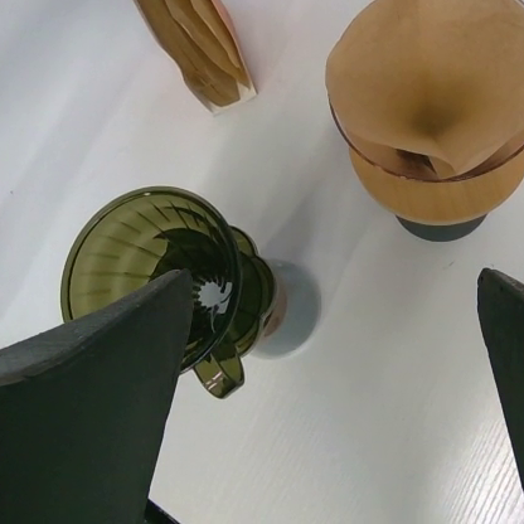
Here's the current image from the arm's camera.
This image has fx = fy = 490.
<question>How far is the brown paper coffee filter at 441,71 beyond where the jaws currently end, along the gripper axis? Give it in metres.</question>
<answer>0.175 meters.</answer>
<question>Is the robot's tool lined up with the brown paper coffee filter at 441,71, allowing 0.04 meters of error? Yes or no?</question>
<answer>No.</answer>
